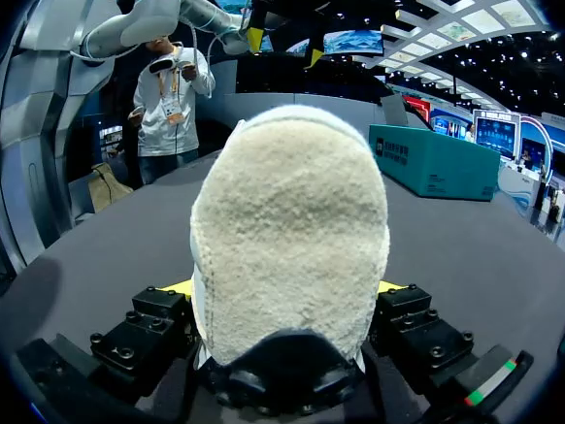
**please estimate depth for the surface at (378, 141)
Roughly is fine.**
0.57 m

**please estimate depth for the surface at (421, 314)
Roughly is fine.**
0.06 m

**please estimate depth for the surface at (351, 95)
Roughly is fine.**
2.23 m

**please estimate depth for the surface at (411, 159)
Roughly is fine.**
0.39 m

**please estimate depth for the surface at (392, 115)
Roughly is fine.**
0.72 m

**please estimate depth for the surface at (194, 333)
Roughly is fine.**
0.08 m

